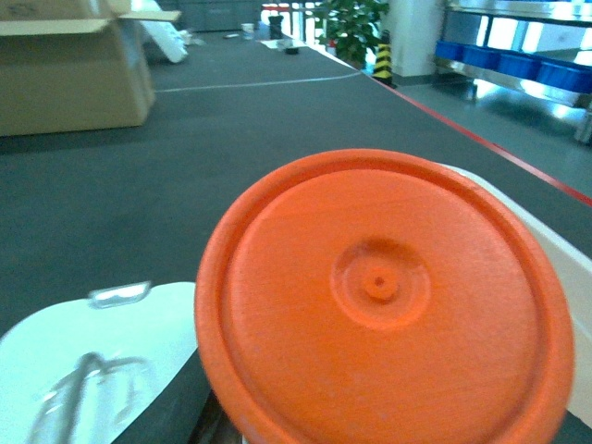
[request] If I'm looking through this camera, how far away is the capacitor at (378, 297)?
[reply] 7.2cm.
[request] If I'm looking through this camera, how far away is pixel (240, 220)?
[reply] 6.8cm.
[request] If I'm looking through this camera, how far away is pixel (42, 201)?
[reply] 66.2cm.
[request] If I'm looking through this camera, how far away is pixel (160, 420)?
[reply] 6.6cm.
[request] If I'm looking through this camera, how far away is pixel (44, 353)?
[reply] 37.2cm.
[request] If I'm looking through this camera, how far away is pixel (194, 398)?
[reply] 6.9cm.
